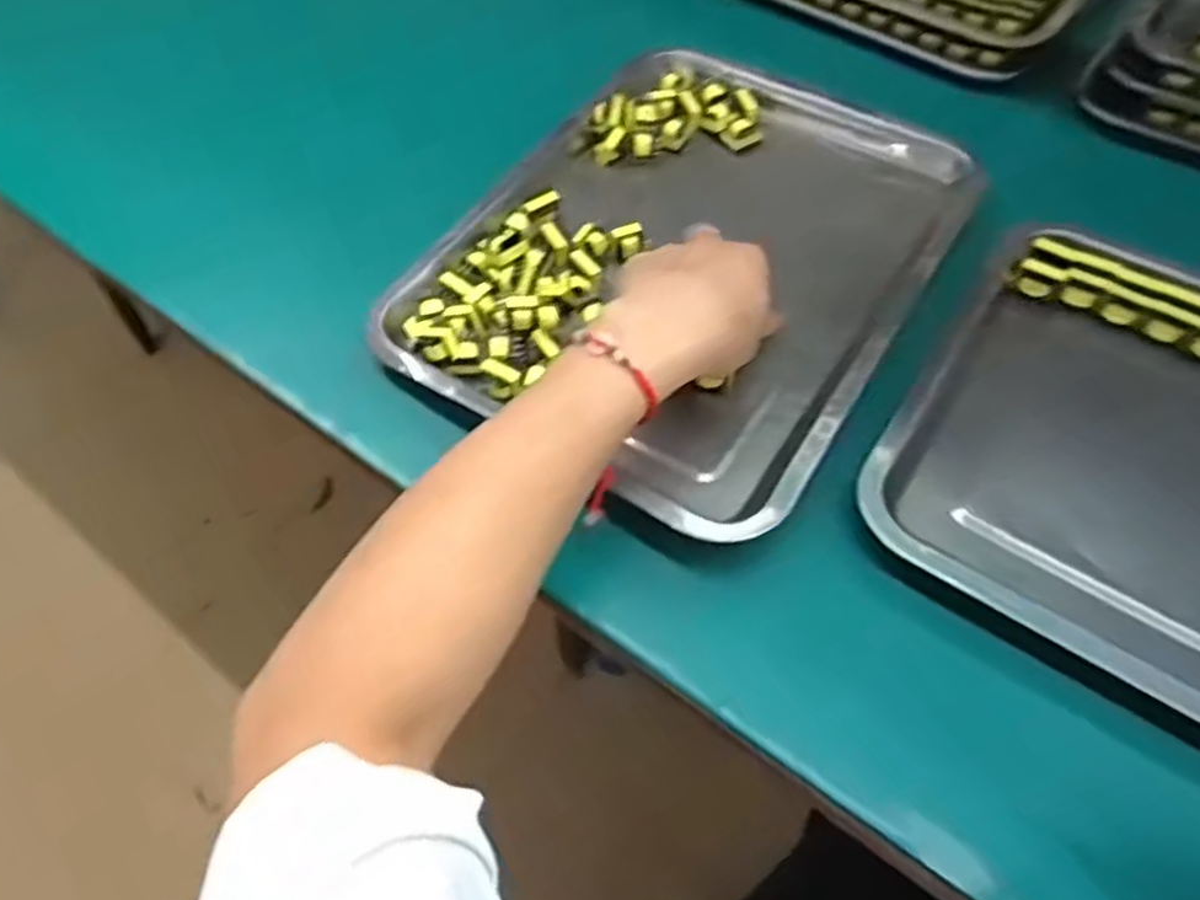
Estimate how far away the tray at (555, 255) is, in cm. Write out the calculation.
Edge pixels: (880, 114), (638, 512)
Actual size ≈ 31.8 cm
Size in pixels = √((880 − 638)² + (512 − 114)²) = 466 px
Focal length ≈ 810 px
Distance from the camera = focal length × actual size ÷ size in pixels = 810 × 31.8 ÷ 466 = 55.3 cm
